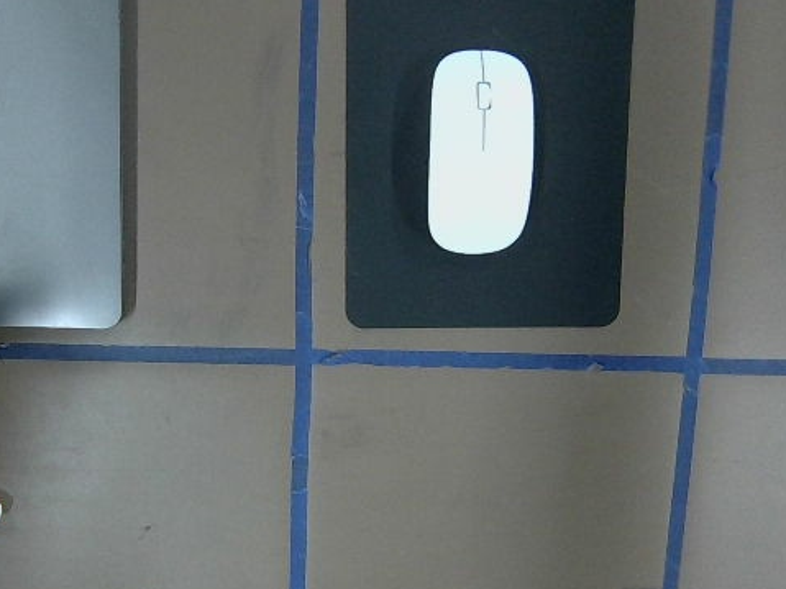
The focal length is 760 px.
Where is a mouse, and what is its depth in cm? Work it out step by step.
Position in the image: (479, 148)
Edge pixels: (481, 50), (481, 253)
Size in the image = 253 - 50 = 203 px
Actual size ≈ 11.1 cm
Depth = focal length * actual size / size in the image = 760 * 11.1 / 203 = 41.6 cm
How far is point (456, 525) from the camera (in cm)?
47.7
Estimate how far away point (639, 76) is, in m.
0.438
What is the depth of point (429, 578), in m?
0.482
